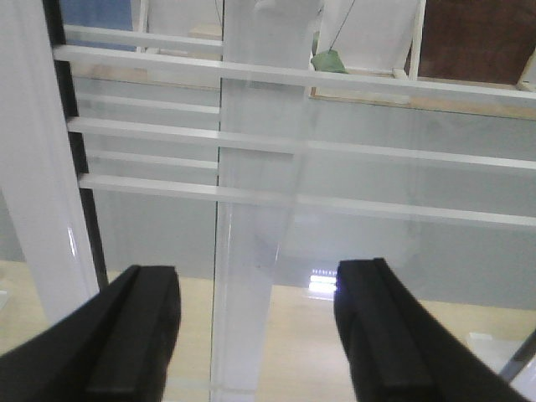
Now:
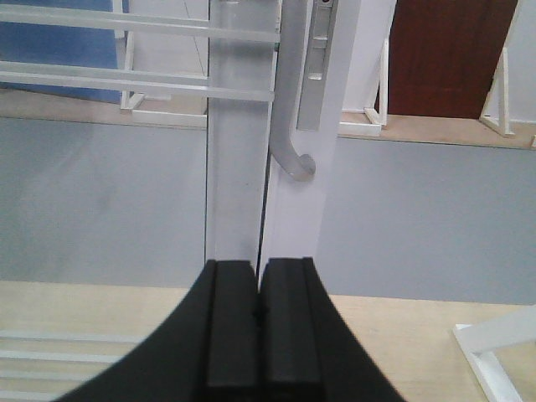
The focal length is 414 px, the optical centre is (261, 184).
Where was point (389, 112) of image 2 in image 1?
[420, 75]
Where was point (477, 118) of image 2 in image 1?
[515, 84]
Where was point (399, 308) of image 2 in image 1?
hidden
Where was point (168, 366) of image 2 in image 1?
on the gripper
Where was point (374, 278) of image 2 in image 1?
hidden
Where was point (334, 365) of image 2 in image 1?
on the gripper
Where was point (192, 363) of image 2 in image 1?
on the gripper
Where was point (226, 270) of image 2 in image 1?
on the gripper
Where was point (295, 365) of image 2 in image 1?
on the gripper
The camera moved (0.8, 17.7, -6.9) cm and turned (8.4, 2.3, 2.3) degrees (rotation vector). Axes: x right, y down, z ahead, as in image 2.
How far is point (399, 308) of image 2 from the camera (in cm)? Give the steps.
Same point in image 1: hidden, so can't triangulate
Estimated depth ≈ 135.4 cm
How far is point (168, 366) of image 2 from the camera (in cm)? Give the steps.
Same point in image 1: it moves with the camera, so can't triangulate
Estimated depth ≈ 7.2 cm
